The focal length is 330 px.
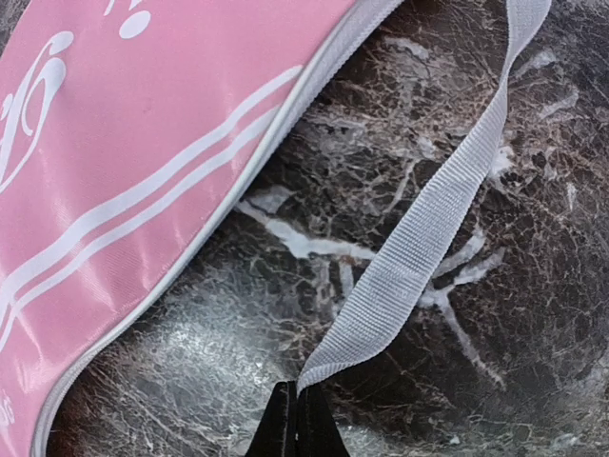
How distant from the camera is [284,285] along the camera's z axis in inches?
4.01

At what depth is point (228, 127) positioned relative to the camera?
0.08m

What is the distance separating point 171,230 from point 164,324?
0.163 feet

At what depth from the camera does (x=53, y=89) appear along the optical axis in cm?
8.7

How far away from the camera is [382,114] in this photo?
9.4 cm

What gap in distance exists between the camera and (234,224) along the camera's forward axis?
104mm

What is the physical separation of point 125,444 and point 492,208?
184 mm

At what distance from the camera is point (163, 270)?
80 mm

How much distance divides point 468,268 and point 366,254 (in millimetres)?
33

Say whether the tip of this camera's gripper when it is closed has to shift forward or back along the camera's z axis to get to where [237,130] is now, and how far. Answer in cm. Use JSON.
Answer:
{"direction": "back", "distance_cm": 1.8}

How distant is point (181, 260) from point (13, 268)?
0.237 feet

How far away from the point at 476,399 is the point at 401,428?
28mm

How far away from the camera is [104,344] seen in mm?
81

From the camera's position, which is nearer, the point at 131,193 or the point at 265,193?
the point at 131,193

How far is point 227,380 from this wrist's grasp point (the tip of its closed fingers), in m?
0.03

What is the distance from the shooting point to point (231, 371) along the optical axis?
4.20 inches

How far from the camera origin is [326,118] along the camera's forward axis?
97 mm

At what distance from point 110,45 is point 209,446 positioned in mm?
153

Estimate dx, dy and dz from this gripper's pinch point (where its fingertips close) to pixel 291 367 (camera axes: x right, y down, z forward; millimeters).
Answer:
(-2, -6, 9)

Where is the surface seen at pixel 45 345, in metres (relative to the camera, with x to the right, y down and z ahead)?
(-0.082, 0.038, 0.080)

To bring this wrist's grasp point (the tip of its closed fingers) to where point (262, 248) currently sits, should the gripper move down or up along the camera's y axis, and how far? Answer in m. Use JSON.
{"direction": "up", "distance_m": 0.046}

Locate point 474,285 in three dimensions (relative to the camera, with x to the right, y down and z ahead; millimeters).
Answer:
(56, 17, 91)

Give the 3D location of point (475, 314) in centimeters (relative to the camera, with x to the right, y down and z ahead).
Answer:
(5.7, 2.7, 9.1)
